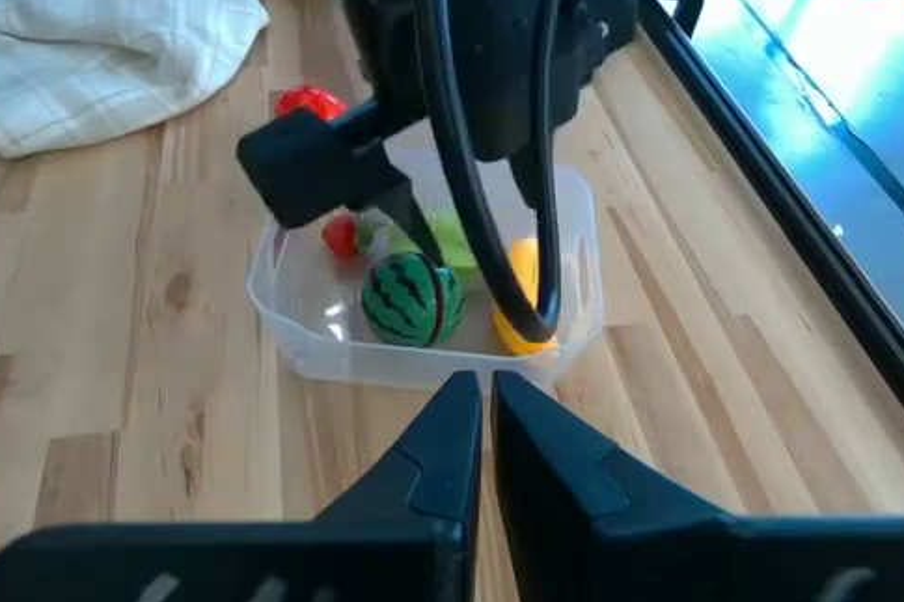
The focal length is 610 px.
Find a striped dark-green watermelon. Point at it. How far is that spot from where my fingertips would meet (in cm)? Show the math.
Where the fingertips would meet: pixel (494, 395), depth ≈ 10.9 cm
Striped dark-green watermelon: pixel (412, 293), depth ≈ 38.3 cm
Ahead = object depth - fingertip depth = 38.3 - 10.9 = 27.4 cm
Right of the fingertips ≈ -2.5 cm
Down from the fingertips ≈ -1.8 cm
Straight-line distance = √(ahead² + right² + down²) = √(27.4² + (-2.5)² + (-1.8)²) = 27.6 cm
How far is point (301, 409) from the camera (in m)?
0.375
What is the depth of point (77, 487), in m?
0.336
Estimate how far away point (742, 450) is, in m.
0.379
